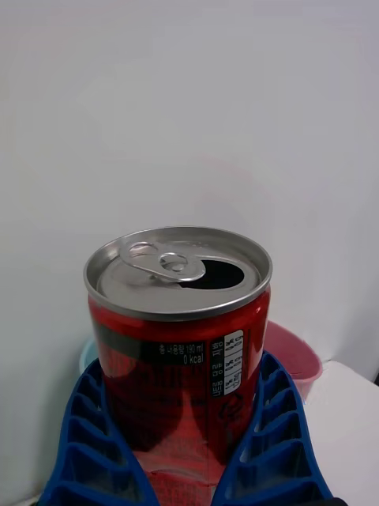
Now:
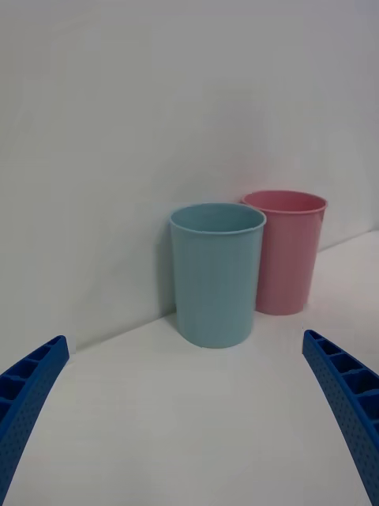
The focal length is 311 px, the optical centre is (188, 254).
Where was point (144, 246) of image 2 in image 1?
[28, 388]
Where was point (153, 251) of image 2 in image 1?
[44, 394]
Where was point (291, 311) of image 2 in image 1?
out of view
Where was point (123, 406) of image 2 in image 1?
out of view
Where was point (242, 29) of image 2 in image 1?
[258, 106]
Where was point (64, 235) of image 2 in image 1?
out of view
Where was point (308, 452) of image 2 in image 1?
out of view
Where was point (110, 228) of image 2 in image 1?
out of view
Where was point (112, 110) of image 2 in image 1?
[20, 159]
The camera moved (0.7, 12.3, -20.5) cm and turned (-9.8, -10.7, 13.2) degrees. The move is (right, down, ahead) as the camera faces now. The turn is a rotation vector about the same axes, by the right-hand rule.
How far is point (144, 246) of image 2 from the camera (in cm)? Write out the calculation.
Match in image 1: (28, 388)
Lens distortion: small
Without the rotation = (28, 388) rotated by (9.8, 10.7, -13.2) degrees = (127, 345)
Shift in y = 345 - 246 = 99 px
Pixels from centre = 345 - 254 = 91 px
Depth = (focal length · move down - pixels from centre · move ahead) / shift = (311 · 12.3 - 91 · (-20.5)) / 99 = (3825.3 - (-1865.5)) / 99 = 5690.8 / 99 = 57.5 cm
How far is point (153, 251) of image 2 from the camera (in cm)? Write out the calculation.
Match in image 1: (44, 394)
Lens distortion: small
Without the rotation = (44, 394) rotated by (9.8, 10.7, -13.2) degrees = (141, 348)
Shift in y = 348 - 251 = 97 px
Pixels from centre = 348 - 254 = 94 px
Depth = (focal length · move down - pixels from centre · move ahead) / shift = (311 · 12.3 - 94 · (-20.5)) / 97 = (3825.3 - (-1927)) / 97 = 5752.3 / 97 = 59.3 cm
